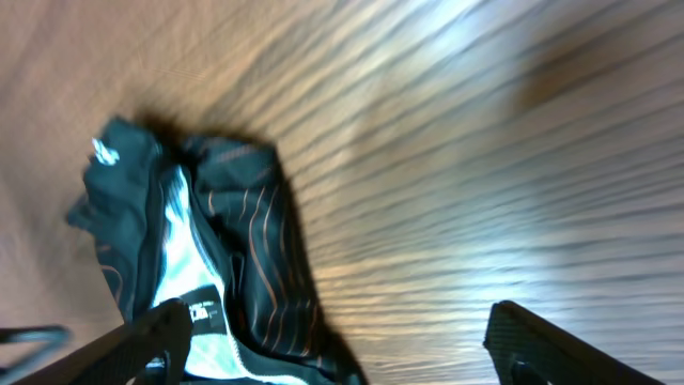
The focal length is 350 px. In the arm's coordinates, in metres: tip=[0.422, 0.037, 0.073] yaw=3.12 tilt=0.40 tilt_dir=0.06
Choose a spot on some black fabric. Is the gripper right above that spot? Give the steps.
Black fabric: at (241, 198)
Where the gripper would land: (407, 194)
Offset right in the image: about -0.085 m
Offset up in the image: about -0.013 m
Image right, in the arm's axes = (cos(yaw), sin(yaw)) = (cos(3.12), sin(3.12)) = (-1.000, 0.022)
Image up, in the arm's axes = (-sin(yaw), cos(yaw)) = (-0.022, -1.000)
Move = offset right * image right + offset up * image up = -0.085 * (-1.000, 0.022) + (-0.013) * (-0.022, -1.000) = (0.085, 0.011) m
Goal = tip + move = (0.422, 0.037) + (0.085, 0.011) = (0.507, 0.048) m
Length of the move = sqrt(0.085^2 + 0.011^2) = 0.086 m
Lined up (within 0.02 m)? 0.086 >= 0.02, so no
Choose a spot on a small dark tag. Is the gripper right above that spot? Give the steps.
Small dark tag: at (203, 299)
Where the gripper would land: (407, 194)
Offset right in the image: about -0.110 m
Offset up in the image: about -0.080 m
Image right, in the arm's axes = (cos(yaw), sin(yaw)) = (cos(3.12), sin(3.12)) = (-1.000, 0.022)
Image up, in the arm's axes = (-sin(yaw), cos(yaw)) = (-0.022, -1.000)
Move = offset right * image right + offset up * image up = -0.110 * (-1.000, 0.022) + (-0.080) * (-0.022, -1.000) = (0.112, 0.078) m
Goal = tip + move = (0.422, 0.037) + (0.112, 0.078) = (0.534, 0.115) m
Length of the move = sqrt(0.112^2 + 0.078^2) = 0.136 m
Lined up (within 0.02 m)? 0.136 >= 0.02, so no
